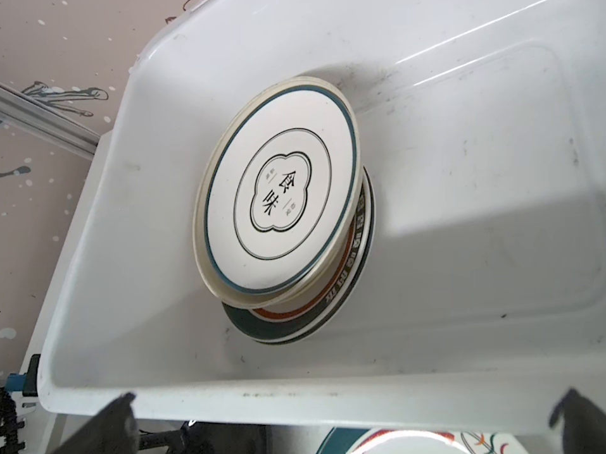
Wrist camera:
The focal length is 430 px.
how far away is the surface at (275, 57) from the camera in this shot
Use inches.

16.1

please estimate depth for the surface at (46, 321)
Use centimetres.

74.3

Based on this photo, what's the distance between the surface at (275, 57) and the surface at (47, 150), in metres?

0.644

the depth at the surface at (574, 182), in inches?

10.1

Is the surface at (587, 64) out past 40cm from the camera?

no

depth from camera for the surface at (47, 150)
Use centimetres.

86.3

